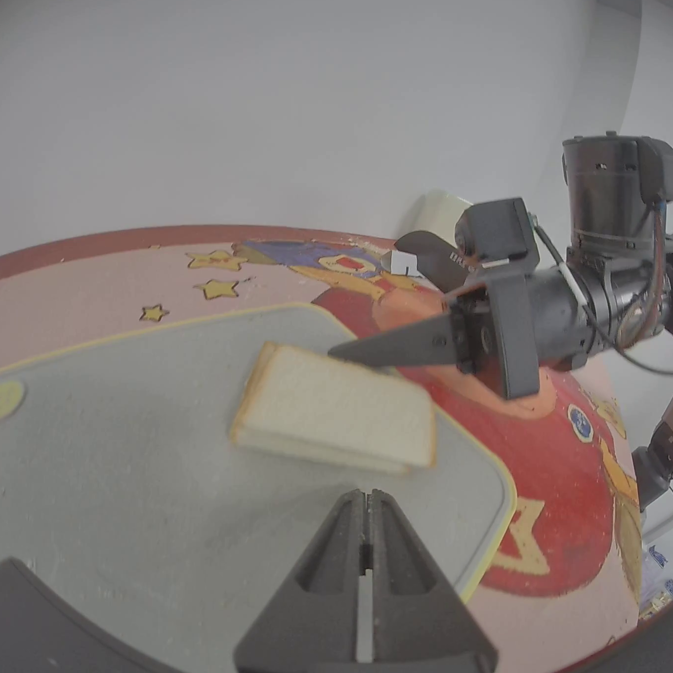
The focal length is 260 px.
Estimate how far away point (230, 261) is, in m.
0.24
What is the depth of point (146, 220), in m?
0.26
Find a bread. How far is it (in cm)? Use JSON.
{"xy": [310, 405], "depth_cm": 10.0}
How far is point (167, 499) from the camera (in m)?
0.07
